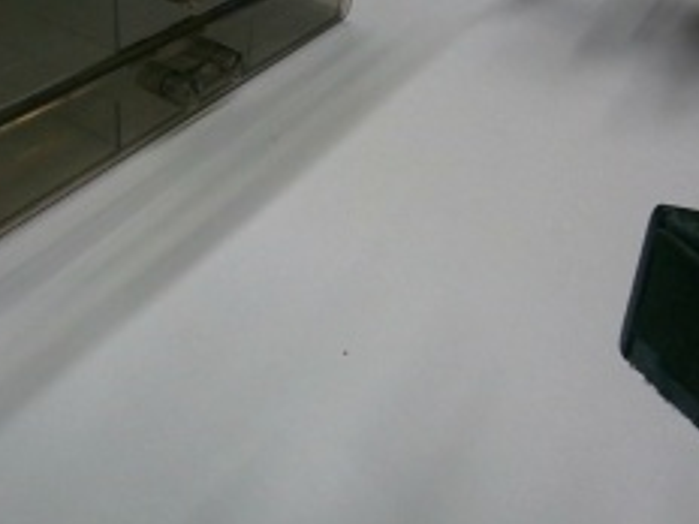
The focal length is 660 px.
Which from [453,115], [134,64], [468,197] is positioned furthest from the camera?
[453,115]

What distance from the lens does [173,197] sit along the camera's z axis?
0.201 m

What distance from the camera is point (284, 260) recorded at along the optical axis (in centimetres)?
19.2

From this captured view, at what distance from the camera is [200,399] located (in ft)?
0.501

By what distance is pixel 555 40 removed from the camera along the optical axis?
34.3cm

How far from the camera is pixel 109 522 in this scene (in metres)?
0.127

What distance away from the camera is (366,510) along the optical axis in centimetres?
14.3

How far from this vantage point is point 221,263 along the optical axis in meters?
0.186

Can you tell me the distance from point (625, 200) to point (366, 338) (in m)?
0.126

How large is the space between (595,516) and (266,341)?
0.085 meters

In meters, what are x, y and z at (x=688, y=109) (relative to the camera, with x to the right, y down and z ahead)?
(0.147, -0.067, 0.311)

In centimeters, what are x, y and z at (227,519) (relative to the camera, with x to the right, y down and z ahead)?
(-2.6, 5.4, 13.4)

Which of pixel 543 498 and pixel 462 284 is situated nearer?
pixel 543 498

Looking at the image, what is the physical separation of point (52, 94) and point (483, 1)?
0.266 m

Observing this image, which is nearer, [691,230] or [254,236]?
[691,230]

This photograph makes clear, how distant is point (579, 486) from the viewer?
0.526ft

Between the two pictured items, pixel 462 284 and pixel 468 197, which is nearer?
pixel 462 284

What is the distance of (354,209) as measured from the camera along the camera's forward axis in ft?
0.707

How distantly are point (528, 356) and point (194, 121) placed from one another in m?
0.137

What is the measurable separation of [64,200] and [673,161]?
0.758 ft

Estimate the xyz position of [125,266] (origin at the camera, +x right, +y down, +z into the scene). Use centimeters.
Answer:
(-6.3, 0.1, 17.6)

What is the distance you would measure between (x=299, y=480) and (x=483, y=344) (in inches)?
2.66

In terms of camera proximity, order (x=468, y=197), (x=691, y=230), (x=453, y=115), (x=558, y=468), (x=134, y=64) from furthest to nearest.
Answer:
(x=453, y=115)
(x=468, y=197)
(x=134, y=64)
(x=558, y=468)
(x=691, y=230)
